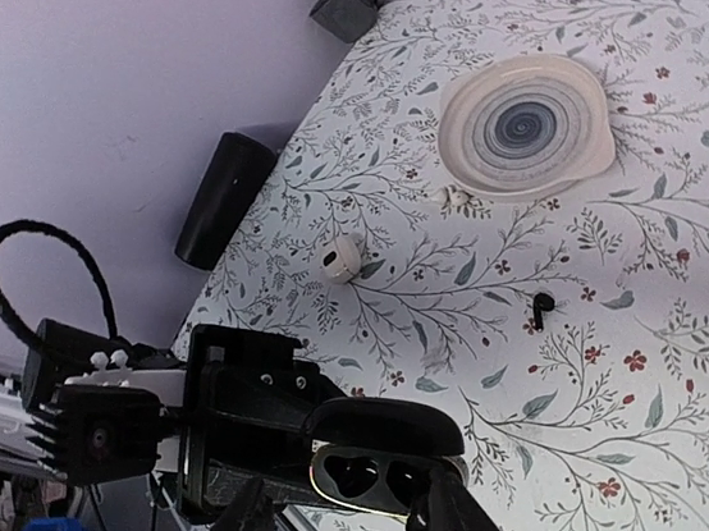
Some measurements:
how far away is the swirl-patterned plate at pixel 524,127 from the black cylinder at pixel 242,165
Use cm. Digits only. 40.2
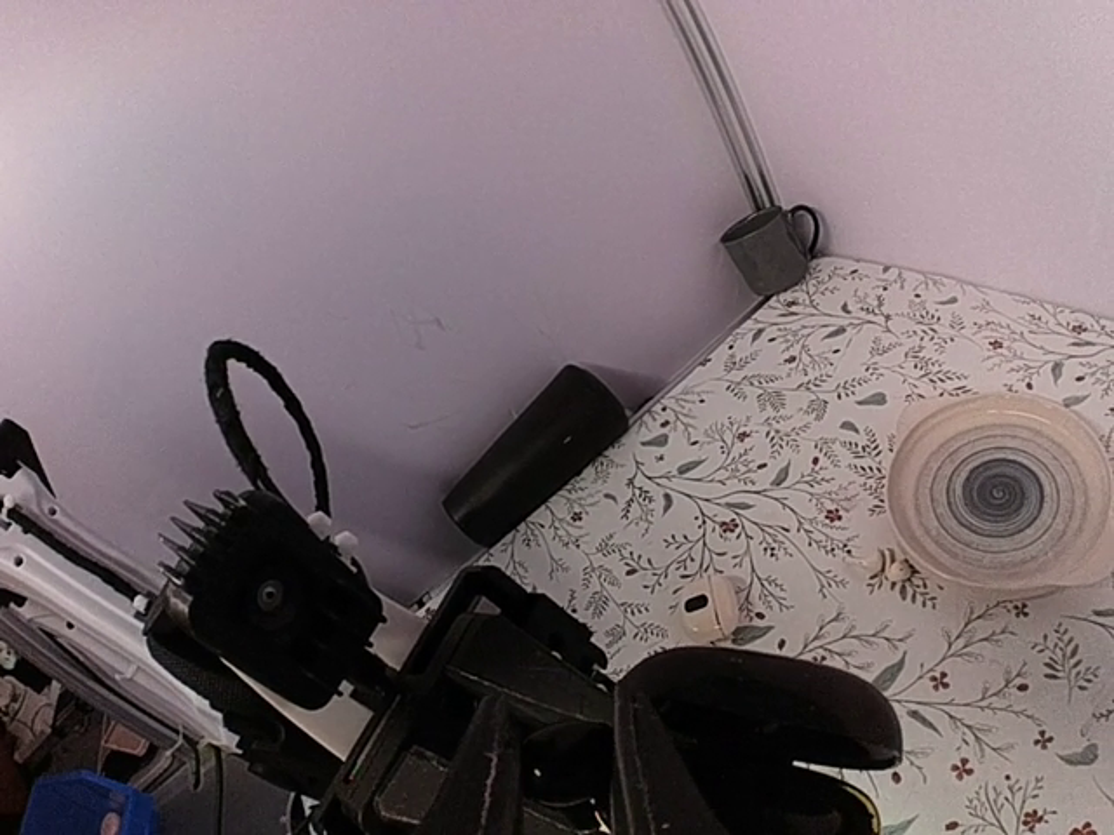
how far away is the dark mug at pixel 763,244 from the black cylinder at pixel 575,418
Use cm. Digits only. 31.9
